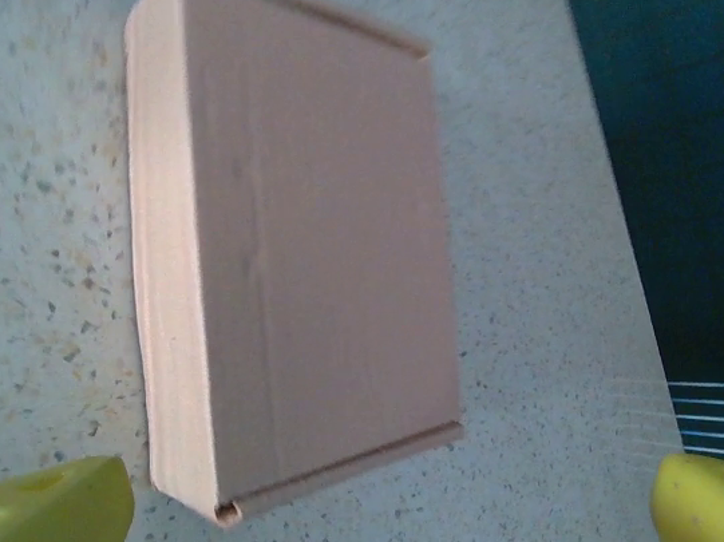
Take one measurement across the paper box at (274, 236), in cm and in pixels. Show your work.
Real span ≈ 10.9 cm
Edge pixels: (133, 249), (446, 222)
Apparent span = √((446 − 133)² + (249 − 222)²) = 314 px
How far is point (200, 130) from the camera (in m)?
0.134
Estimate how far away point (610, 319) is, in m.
0.407
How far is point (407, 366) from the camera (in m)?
0.181
